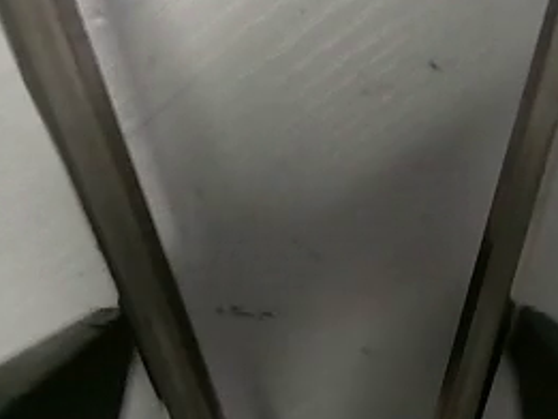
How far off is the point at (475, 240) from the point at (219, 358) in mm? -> around 52mm
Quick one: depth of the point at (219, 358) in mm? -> around 155mm
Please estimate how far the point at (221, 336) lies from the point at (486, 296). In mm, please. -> around 48mm
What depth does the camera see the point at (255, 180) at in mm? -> around 141mm
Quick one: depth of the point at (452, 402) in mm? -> around 154mm
